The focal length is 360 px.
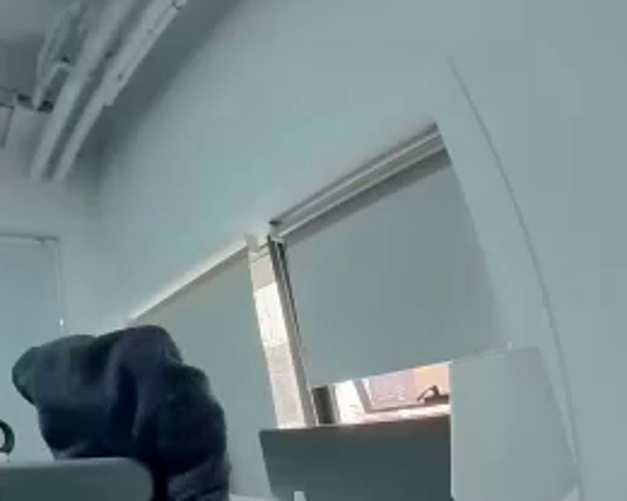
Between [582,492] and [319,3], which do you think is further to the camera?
[319,3]

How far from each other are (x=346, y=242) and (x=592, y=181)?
2.445ft

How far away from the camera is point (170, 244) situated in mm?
1646

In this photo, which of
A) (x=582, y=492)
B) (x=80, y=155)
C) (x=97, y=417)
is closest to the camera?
(x=97, y=417)

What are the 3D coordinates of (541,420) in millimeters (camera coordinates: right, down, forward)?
(266, 179, 354)

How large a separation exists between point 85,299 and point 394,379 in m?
1.946

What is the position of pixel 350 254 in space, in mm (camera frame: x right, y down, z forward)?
(125, 10, 1238)

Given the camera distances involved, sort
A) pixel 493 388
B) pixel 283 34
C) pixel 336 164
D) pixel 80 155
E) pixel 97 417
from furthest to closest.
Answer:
pixel 80 155, pixel 283 34, pixel 336 164, pixel 493 388, pixel 97 417

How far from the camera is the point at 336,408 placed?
51.09 inches

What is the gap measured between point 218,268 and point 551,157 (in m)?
1.301

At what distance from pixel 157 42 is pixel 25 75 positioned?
1.025 meters

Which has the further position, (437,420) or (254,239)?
(254,239)

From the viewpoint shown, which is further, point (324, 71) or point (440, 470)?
point (324, 71)

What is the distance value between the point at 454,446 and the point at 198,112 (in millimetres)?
1664

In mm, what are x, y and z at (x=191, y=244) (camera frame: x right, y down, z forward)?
(-519, -38, 1530)

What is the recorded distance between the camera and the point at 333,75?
45.76 inches

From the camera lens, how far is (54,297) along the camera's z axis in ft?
6.399

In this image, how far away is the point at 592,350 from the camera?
638mm

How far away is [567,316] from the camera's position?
0.680 meters

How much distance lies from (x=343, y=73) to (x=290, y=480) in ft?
4.170

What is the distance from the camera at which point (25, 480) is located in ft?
0.328

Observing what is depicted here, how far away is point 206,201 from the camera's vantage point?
1501mm

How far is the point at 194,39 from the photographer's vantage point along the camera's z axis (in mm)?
1759
